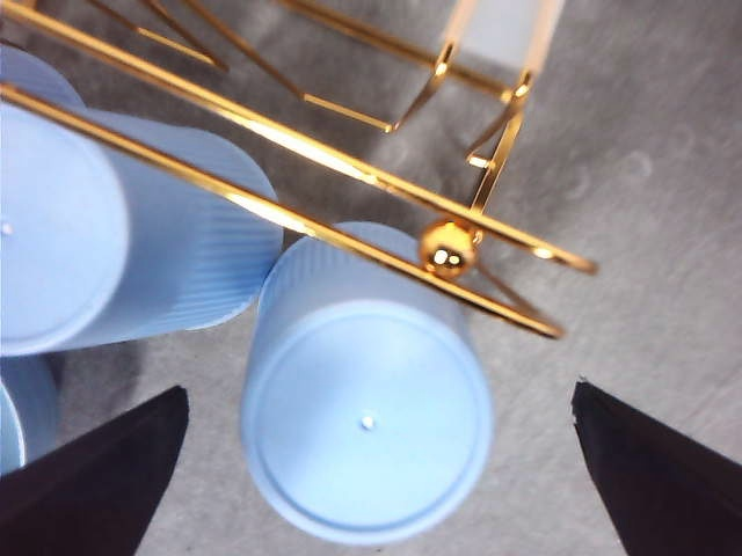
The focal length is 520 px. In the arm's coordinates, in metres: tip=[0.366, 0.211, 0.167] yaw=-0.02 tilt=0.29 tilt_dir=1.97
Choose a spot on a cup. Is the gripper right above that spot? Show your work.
Cup: at (366, 405)
Going straight down, the gripper lands at: (384, 401)
Gap right in the picture ≈ -0.003 m
Gap up in the picture ≈ 0.002 m
Picture right, in the arm's axes = (cos(yaw), sin(yaw)) = (cos(-0.02), sin(-0.02)) = (1.000, -0.020)
Picture up, in the arm's axes = (-sin(yaw), cos(yaw)) = (0.020, 1.000)
Move = gap right × picture right + gap up × picture up = -0.003 × (1.000, -0.020) + 0.002 × (0.020, 1.000) = (-0.003, 0.002) m
New position = tip + move = (0.366, 0.211) + (-0.003, 0.002) = (0.363, 0.213) m
Distance to move = √((-0.003)² + 0.002²) = 0.004 m
Lined up (within 0.02 m)? 0.004 < 0.02, so yes
